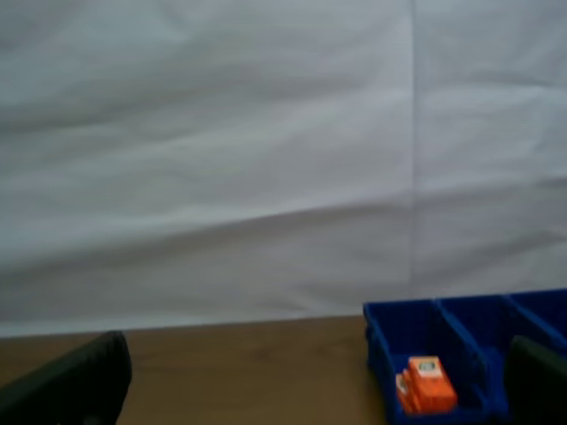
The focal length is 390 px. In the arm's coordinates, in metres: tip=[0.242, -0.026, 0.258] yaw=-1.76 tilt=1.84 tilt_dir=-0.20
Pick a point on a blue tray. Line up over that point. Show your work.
Blue tray: pixel (462, 329)
Spot straight below the gripper: below the image
Gap right in the image ≈ 0.148 m
Gap up in the image ≈ 0.331 m
Image right, in the arm's axes = (cos(yaw), sin(yaw)) = (cos(-1.76), sin(-1.76)) = (-0.188, -0.982)
Image up, in the arm's axes = (-sin(yaw), cos(yaw)) = (0.982, -0.188)
Move = gap right × image right + gap up × image up = 0.148 × (-0.188, -0.982) + 0.331 × (0.982, -0.188) = (0.297, -0.208) m
New position = tip + move = (0.242, -0.026) + (0.297, -0.208) = (0.539, -0.234) m
Distance to move = √(0.297² + (-0.208)²) = 0.363 m
Lined up before moving (within 0.02 m)? 0.363 ≥ 0.02, so no
